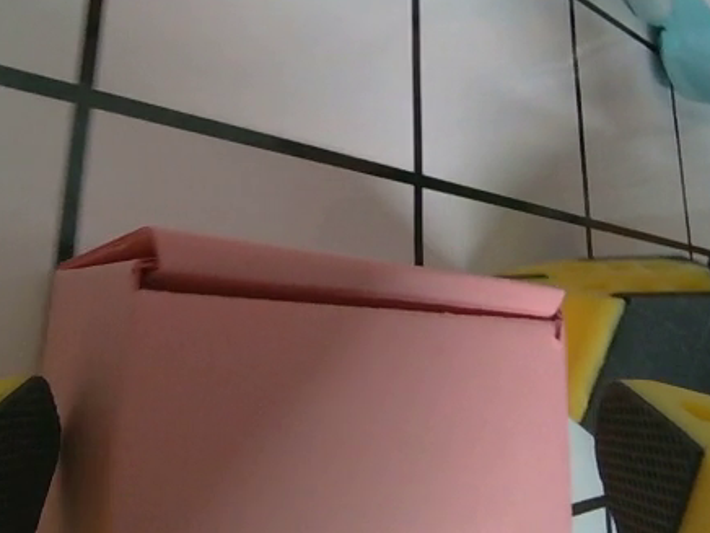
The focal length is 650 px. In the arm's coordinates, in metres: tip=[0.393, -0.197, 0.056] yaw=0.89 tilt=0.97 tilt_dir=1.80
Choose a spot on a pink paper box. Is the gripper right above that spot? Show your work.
Pink paper box: at (303, 416)
Going straight down, the gripper lands at: (298, 406)
Offset right in the image ~ 0.001 m
Offset up in the image ~ -0.002 m
Image right, in the arm's axes = (cos(yaw), sin(yaw)) = (cos(0.89), sin(0.89)) = (0.629, 0.777)
Image up, in the arm's axes = (-sin(yaw), cos(yaw)) = (-0.777, 0.629)
Move = offset right * image right + offset up * image up = 0.001 * (0.629, 0.777) + (-0.002) * (-0.777, 0.629) = (0.002, 0.000) m
Goal = tip + move = (0.393, -0.197) + (0.002, 0.000) = (0.395, -0.197) m
Length of the move = sqrt(0.002**2 + 0.000**2) = 0.002 m
Lined up (within 0.02 m)? 0.002 < 0.02, so yes
